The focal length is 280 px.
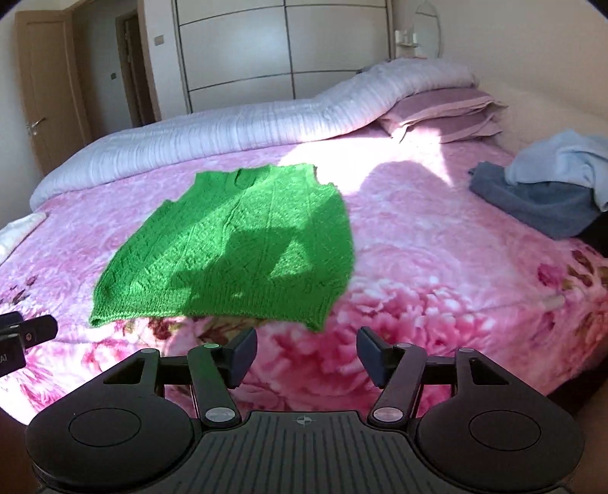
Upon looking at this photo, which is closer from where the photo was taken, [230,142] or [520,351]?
[520,351]

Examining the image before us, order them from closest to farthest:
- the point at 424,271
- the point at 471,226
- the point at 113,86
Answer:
the point at 424,271
the point at 471,226
the point at 113,86

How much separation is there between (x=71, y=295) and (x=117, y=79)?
2769 millimetres

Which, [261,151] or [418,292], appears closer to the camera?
[418,292]

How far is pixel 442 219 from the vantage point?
46.4 cm

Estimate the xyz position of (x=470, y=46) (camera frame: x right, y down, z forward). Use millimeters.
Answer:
(845, -1048, 998)

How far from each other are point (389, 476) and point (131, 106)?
309.3cm

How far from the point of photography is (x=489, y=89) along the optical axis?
77.9cm

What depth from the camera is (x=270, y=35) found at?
160.7 centimetres

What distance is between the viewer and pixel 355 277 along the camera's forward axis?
0.36m

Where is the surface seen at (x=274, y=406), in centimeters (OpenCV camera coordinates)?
(-2.9, 15.2, 24.2)

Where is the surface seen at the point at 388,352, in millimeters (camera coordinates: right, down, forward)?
(30, 36, 91)

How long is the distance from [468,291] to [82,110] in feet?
8.18

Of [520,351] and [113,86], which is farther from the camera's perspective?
[113,86]

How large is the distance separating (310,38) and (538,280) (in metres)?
2.06

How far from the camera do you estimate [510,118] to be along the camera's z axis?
71.2 cm

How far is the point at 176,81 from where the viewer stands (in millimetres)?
1624

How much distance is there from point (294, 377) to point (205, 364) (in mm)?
207

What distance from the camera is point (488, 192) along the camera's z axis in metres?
0.50

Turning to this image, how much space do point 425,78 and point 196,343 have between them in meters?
0.99

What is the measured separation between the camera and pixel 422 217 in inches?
18.58

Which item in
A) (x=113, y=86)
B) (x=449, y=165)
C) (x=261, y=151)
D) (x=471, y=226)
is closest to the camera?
(x=471, y=226)

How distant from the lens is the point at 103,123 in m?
2.16
